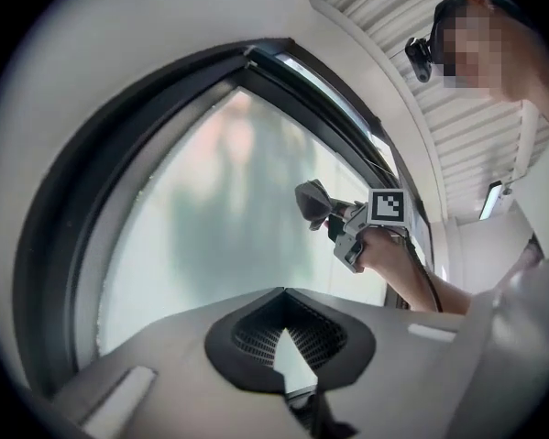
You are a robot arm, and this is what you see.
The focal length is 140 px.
> What's the camera depth reading for the spot at pixel [283, 301], in cm? Just the number.
9.6
> Say the depth of the spot at pixel [302, 337]. Use cm. Just the number.
8.1
> What's the range from the camera to the spot at pixel [334, 222], in cm? Just the number.
28.4
> how far is the spot at pixel [283, 301] from the spot at pixel [302, 337] in real life
Use cm. Just the number.
3.1
> How distant is the spot at pixel [334, 222] from the spot at pixel [245, 224], in cm? Just the number.
18.6
> I'm checking: the spot at pixel [165, 144] further than 30 centimeters from the camera?
nope
